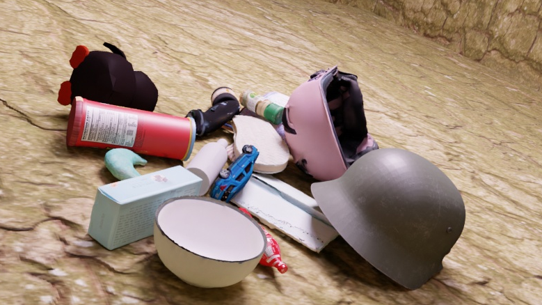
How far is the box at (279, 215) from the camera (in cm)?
106.8
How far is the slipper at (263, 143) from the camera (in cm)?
124.8
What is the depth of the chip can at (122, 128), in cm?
112.7
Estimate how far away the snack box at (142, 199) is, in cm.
91.3
